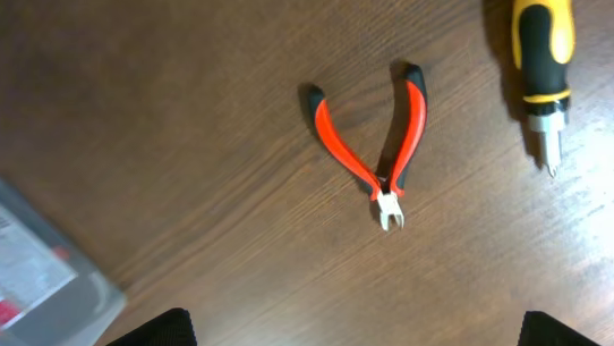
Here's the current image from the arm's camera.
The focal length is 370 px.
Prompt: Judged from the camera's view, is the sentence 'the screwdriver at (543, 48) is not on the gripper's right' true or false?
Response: false

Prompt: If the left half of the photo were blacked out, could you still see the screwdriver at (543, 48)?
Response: yes

